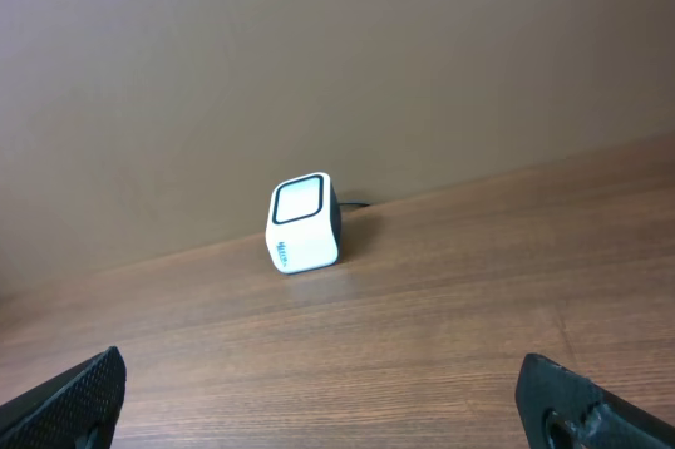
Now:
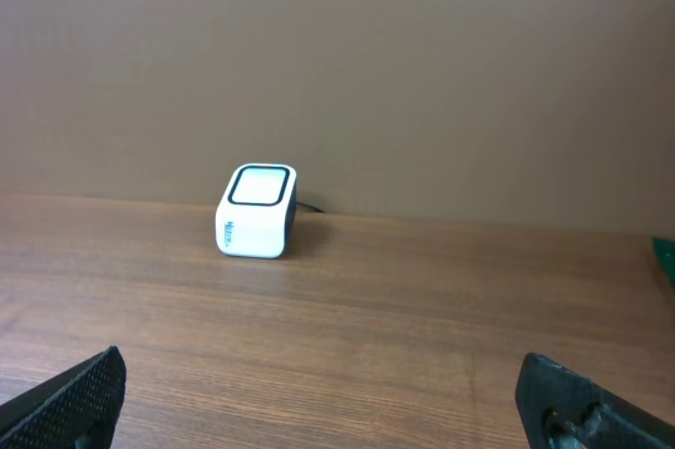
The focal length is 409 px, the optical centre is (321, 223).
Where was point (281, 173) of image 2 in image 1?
[316, 181]
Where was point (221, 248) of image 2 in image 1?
[280, 270]
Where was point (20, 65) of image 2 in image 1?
[66, 161]
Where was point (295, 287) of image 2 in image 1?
[359, 286]
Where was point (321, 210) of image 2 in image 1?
[367, 203]
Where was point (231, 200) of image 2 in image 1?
[276, 221]
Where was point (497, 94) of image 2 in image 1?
[507, 29]
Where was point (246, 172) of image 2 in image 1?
[283, 190]
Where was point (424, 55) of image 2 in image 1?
[418, 19]
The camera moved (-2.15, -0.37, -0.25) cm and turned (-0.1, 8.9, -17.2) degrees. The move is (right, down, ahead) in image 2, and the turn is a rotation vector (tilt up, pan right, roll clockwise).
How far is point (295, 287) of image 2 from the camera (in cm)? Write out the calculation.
In image 1: (359, 286)
Lens distortion: small
Without the rotation = (359, 286) rotated by (0.1, -8.9, 17.2) degrees = (276, 284)
Parallax in x = 276 − 295 = -19 px
Pixels from centre = 276 − 321 = -45 px
Depth = (focal length × move right − pixels from centre × move ahead) ÷ parallax = (409 × (-2.15) − (-45) × (-0.25)) ÷ (-19) = (-879.35 − 11.25) ÷ (-19) = -890.6 ÷ (-19) = 46.9 cm
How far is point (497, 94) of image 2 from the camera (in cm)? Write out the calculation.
In image 1: (507, 29)
Lens distortion: small
Without the rotation = (507, 29) rotated by (0.1, -8.9, 17.2) degrees = (481, 91)
Parallax in x = 481 − 497 = -16 px
Pixels from centre = 481 − 321 = 160 px
Depth = (focal length × move right − pixels from centre × move ahead) ÷ parallax = (409 × (-2.15) − 160 × (-0.25)) ÷ (-16) = (-879.35 − (-40)) ÷ (-16) = -839.35 ÷ (-16) = 52.5 cm
